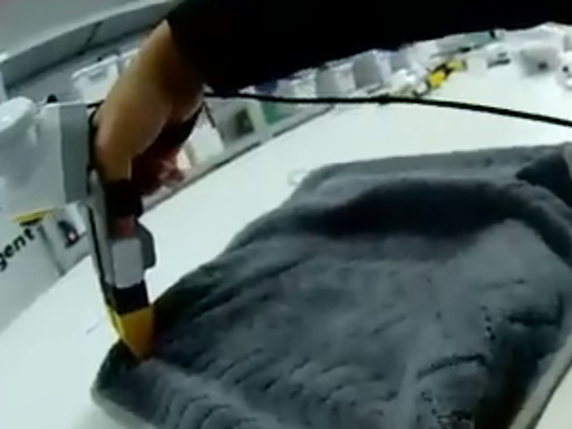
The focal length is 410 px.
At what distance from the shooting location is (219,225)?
22.96 inches

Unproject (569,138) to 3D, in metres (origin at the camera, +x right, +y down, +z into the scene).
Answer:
(0.303, -0.098, 0.368)

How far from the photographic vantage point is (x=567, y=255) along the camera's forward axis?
6.61 inches

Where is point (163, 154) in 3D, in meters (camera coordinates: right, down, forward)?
(-0.093, -0.046, 0.292)

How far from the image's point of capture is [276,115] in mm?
3168

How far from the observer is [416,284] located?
19.3cm

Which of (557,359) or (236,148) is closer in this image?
(557,359)

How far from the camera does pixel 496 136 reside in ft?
1.522

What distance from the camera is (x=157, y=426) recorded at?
0.690 ft

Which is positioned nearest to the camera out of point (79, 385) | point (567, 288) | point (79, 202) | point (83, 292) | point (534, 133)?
point (567, 288)

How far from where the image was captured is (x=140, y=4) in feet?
7.016

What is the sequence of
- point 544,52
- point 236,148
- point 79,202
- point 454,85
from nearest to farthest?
1. point 79,202
2. point 544,52
3. point 454,85
4. point 236,148

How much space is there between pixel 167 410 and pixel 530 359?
0.625ft

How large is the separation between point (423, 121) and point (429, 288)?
2.015 ft

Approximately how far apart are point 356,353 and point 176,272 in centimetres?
34.2

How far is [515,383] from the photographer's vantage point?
0.377ft

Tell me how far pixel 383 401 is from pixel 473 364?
0.120 feet

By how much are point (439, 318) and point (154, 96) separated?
22.0cm

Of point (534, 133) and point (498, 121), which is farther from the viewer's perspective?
point (498, 121)

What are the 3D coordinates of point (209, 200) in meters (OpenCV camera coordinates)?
(-0.158, -0.032, 0.824)

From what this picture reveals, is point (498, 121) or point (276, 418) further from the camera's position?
point (498, 121)

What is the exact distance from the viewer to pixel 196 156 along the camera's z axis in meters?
2.660

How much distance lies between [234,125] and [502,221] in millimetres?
3104
